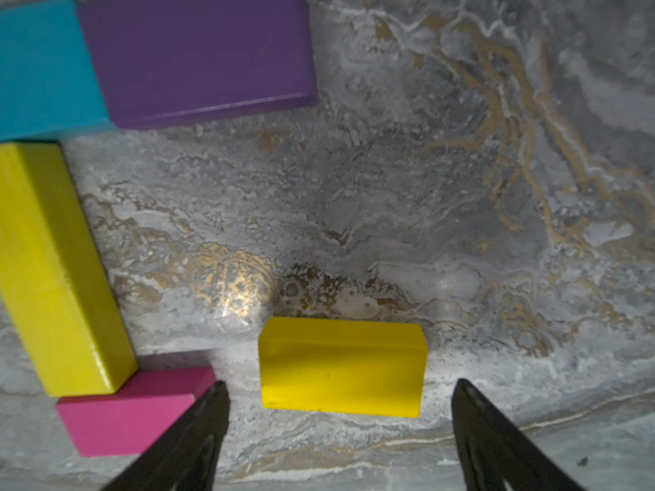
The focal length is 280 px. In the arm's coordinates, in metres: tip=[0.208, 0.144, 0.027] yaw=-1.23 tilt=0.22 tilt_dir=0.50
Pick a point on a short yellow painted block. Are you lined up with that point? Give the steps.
Short yellow painted block: at (340, 365)
Spot straight below the gripper: (346, 382)
Gap right in the image ≈ -0.002 m
Gap up in the image ≈ 0.007 m
Image right, in the arm's axes = (cos(yaw), sin(yaw)) = (cos(-1.23), sin(-1.23)) = (0.334, -0.942)
Image up, in the arm's axes = (-sin(yaw), cos(yaw)) = (0.942, 0.334)
Move = gap right × image right + gap up × image up = -0.002 × (0.334, -0.942) + 0.007 × (0.942, 0.334) = (0.006, 0.004) m
New position = tip + move = (0.208, 0.144) + (0.006, 0.004) = (0.214, 0.148) m
Distance to move = √(0.006² + 0.004²) = 0.007 m
Lined up (within 0.02 m)? 0.007 < 0.02, so yes
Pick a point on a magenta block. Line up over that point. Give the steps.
Magenta block: at (132, 413)
Spot straight below the gripper: (346, 382)
Gap right in the image ≈ -0.086 m
Gap up in the image ≈ -0.018 m
Image right, in the arm's axes = (cos(yaw), sin(yaw)) = (cos(-1.23), sin(-1.23)) = (0.334, -0.942)
Image up, in the arm's axes = (-sin(yaw), cos(yaw)) = (0.942, 0.334)
Move = gap right × image right + gap up × image up = -0.086 × (0.334, -0.942) + (-0.018) × (0.942, 0.334) = (-0.046, 0.075) m
New position = tip + move = (0.208, 0.144) + (-0.046, 0.075) = (0.162, 0.219) m
Distance to move = √((-0.046)² + 0.075²) = 0.088 m
Already lined up (within 0.02 m)? 0.088 ≥ 0.02, so no
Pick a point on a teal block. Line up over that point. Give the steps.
Teal block: at (25, 72)
Spot straight below the gripper: (346, 382)
Gap right in the image ≈ -0.095 m
Gap up in the image ≈ 0.096 m
Image right, in the arm's axes = (cos(yaw), sin(yaw)) = (cos(-1.23), sin(-1.23)) = (0.334, -0.942)
Image up, in the arm's axes = (-sin(yaw), cos(yaw)) = (0.942, 0.334)
Move = gap right × image right + gap up × image up = -0.095 × (0.334, -0.942) + 0.096 × (0.942, 0.334) = (0.059, 0.122) m
New position = tip + move = (0.208, 0.144) + (0.059, 0.122) = (0.267, 0.266) m
Distance to move = √(0.059² + 0.122²) = 0.136 m
Already lined up (within 0.02 m)? 0.136 ≥ 0.02, so no
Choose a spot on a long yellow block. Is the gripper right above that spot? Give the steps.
Long yellow block: at (43, 263)
Spot straight below the gripper: (346, 382)
Gap right in the image ≈ -0.106 m
Gap up in the image ≈ 0.041 m
Image right, in the arm's axes = (cos(yaw), sin(yaw)) = (cos(-1.23), sin(-1.23)) = (0.334, -0.942)
Image up, in the arm's axes = (-sin(yaw), cos(yaw)) = (0.942, 0.334)
Move = gap right × image right + gap up × image up = -0.106 × (0.334, -0.942) + 0.041 × (0.942, 0.334) = (0.003, 0.114) m
New position = tip + move = (0.208, 0.144) + (0.003, 0.114) = (0.211, 0.258) m
Distance to move = √(0.003² + 0.114²) = 0.114 m
Lined up (within 0.02 m)? 0.114 ≥ 0.02, so no
